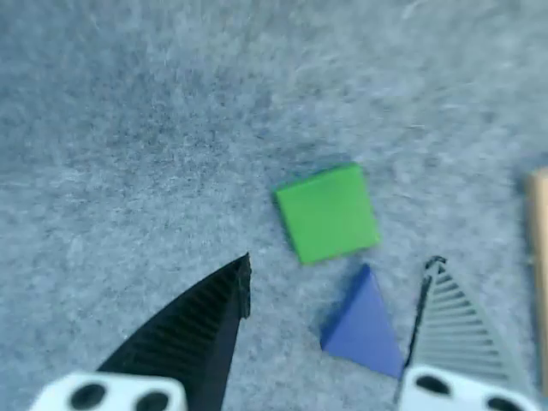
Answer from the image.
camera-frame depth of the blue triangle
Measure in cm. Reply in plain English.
The depth is 17.3 cm.
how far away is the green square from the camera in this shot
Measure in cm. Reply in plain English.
15.5 cm or so.
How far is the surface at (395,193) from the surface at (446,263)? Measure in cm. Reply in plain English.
Estimated: 4.2 cm.
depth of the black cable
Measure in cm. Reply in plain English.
I don't see any black cable in this image.
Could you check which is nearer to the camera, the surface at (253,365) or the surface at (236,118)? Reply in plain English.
The closer one is the surface at (236,118).
